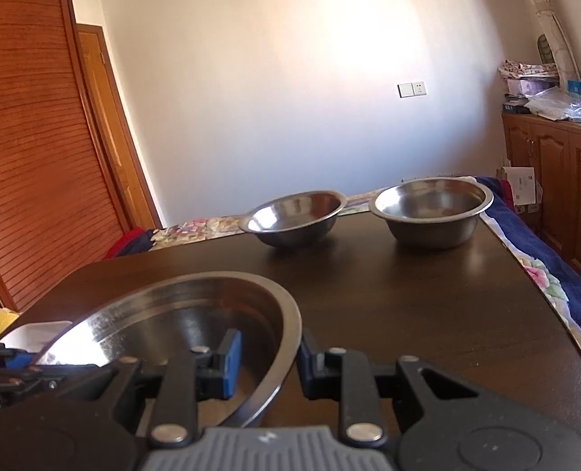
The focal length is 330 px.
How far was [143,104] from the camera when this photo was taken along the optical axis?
2.14 meters

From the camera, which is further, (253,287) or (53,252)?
(53,252)

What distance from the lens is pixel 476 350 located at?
0.581 ft

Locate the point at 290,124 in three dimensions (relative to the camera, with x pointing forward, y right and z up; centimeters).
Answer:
(203.4, 0.9, 71.0)

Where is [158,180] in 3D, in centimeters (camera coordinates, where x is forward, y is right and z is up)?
(235.5, -99.2, 42.6)

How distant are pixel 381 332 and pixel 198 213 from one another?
7.583 ft

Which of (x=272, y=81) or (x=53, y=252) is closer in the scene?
(x=53, y=252)

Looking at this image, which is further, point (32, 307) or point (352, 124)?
point (352, 124)

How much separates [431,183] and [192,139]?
2.11m

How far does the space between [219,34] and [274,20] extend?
37.5 cm

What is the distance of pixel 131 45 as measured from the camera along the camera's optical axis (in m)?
1.96

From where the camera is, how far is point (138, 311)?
177 millimetres

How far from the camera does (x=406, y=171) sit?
200.8cm

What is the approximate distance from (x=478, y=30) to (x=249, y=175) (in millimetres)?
1854

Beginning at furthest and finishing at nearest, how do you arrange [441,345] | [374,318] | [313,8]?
1. [313,8]
2. [374,318]
3. [441,345]

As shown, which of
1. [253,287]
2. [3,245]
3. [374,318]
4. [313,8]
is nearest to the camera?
[253,287]

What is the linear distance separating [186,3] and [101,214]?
163.8 cm

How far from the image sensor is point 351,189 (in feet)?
6.96

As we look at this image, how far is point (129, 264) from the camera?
489 millimetres

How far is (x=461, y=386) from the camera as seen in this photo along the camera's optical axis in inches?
2.63

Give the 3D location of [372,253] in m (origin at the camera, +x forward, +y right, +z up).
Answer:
(0.329, 0.082, -0.018)

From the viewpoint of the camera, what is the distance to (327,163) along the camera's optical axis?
208.7 cm

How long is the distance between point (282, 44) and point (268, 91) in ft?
1.07
